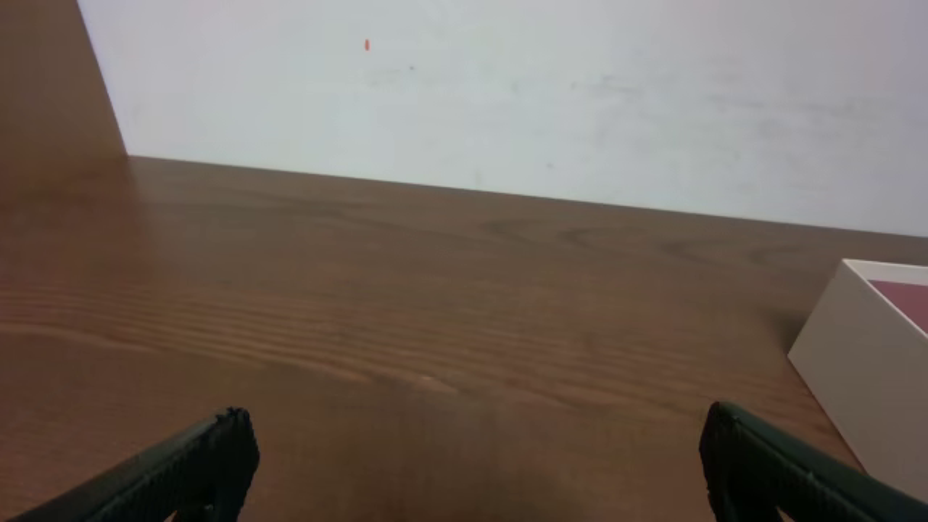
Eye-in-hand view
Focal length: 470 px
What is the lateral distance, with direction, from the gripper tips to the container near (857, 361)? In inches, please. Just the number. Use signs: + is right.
9.6
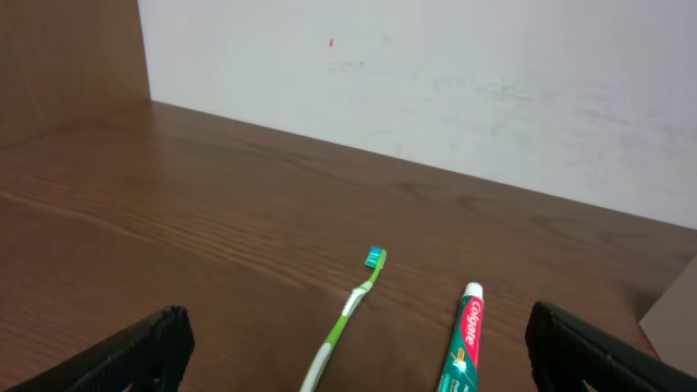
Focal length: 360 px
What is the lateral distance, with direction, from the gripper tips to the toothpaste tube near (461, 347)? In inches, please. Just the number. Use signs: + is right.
3.4
